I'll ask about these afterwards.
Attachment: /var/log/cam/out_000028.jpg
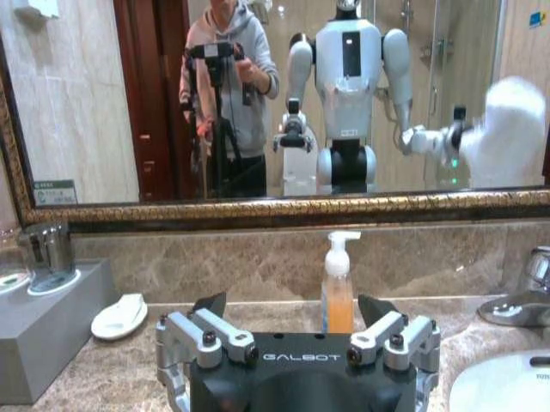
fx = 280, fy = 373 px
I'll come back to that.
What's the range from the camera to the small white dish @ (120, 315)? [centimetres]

45.2 centimetres

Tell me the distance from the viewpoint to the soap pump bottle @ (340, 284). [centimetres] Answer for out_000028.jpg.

38.8 centimetres

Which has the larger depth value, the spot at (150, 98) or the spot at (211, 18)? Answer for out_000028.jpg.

the spot at (150, 98)

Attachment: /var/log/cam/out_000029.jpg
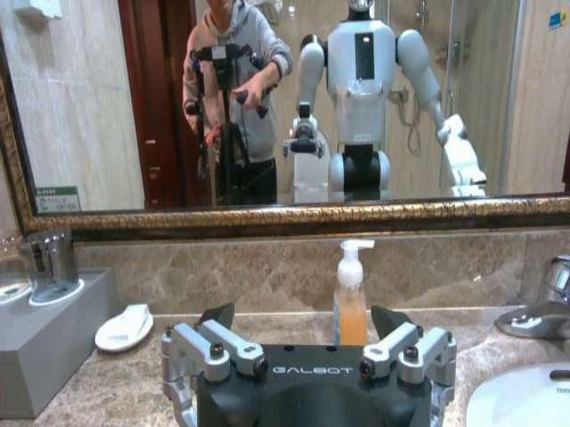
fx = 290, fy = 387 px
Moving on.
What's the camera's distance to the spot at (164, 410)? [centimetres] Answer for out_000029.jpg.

34.9 centimetres

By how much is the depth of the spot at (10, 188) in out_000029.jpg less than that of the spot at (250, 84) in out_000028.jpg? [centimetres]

65.7 centimetres

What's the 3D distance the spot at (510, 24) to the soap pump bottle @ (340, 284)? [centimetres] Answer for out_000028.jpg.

197.1 centimetres

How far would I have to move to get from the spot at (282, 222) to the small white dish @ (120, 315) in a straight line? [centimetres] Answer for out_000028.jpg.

29.2 centimetres

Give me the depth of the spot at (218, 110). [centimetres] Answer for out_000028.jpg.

121.6 centimetres

